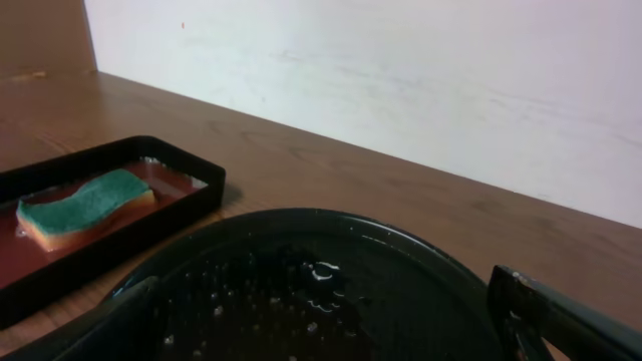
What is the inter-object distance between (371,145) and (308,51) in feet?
0.702

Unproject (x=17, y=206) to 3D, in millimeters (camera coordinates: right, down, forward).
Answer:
(-337, 30, 361)

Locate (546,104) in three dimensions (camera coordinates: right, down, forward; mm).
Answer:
(345, -113, 488)

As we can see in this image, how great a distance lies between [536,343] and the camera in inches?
2.63

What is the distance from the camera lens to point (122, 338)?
0.259 feet

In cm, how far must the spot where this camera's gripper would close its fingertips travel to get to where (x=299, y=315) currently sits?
21.0

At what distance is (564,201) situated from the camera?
1.727 ft

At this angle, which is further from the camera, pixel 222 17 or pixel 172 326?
pixel 222 17

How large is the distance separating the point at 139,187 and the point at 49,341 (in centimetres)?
36.1

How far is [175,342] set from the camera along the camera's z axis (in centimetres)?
25.0

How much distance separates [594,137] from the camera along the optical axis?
48.1 centimetres

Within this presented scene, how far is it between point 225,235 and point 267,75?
416 mm

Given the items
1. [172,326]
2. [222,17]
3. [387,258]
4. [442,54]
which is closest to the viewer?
[172,326]

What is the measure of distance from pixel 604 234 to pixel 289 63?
1.932 ft

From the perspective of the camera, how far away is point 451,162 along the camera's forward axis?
1.892 ft

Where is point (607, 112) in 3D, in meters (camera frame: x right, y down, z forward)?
(0.417, -0.096, 0.464)

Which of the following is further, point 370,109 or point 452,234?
point 370,109

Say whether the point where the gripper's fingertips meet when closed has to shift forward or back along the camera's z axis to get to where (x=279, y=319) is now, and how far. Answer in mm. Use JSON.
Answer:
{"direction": "forward", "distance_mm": 186}

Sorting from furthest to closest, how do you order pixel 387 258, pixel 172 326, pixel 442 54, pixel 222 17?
pixel 222 17 > pixel 442 54 > pixel 387 258 > pixel 172 326

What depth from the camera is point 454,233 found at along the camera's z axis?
431 mm

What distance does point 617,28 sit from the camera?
42.8cm

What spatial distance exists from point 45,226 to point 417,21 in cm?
55.1

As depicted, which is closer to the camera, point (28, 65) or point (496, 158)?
point (496, 158)

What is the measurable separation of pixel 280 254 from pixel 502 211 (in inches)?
13.94

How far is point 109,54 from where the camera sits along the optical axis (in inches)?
33.60

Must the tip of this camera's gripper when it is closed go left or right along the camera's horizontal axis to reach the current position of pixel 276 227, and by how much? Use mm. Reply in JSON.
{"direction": "left", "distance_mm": 48}

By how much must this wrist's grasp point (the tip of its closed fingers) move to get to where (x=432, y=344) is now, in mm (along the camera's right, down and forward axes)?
(98, 106, 181)
